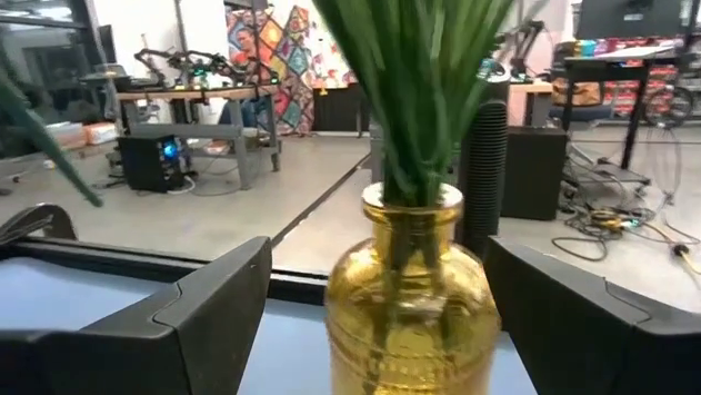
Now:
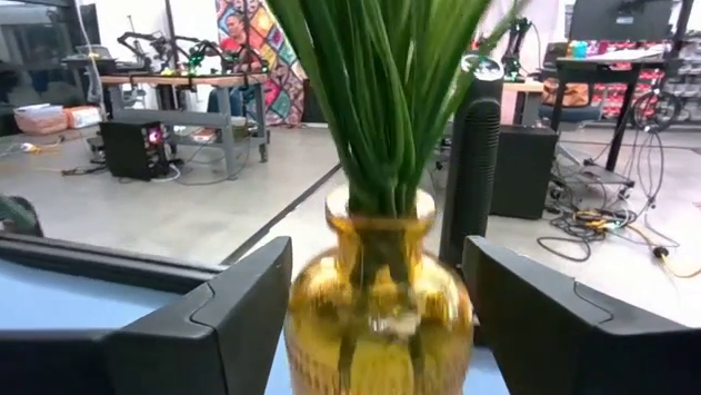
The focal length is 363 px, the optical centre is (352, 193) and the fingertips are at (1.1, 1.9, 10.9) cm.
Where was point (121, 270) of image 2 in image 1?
[150, 267]
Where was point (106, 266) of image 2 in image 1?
[136, 264]
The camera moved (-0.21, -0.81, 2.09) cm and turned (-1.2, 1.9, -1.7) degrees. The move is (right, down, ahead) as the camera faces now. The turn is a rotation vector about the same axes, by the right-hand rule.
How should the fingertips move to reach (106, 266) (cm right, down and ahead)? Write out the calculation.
Same point in image 1: (136, 264)
Lens distortion: small
Without the rotation = (136, 264) rotated by (1.2, -1.9, 1.7) degrees = (118, 251)
Parallax in y = 251 - 266 = -15 px
Pixels from centre = 251 - 193 = 58 px
Depth = (focal length · move down - pixels from centre · move ahead) / parallax = (363 · (-0.81) - 58 · 2.09) / (-15) = (-294.03 - 121.22) / (-15) = -415.25 / (-15) = 27.7 cm
Right of the camera ≈ -19.0 cm
Down from the camera ≈ 5.7 cm
From the fingertips = (right, down, depth) - fingertips = (-19.0, 5.7, 27.7) - (1.1, 1.9, 10.9) = (-20.1, 3.8, 16.8) cm
Between the fingers? no
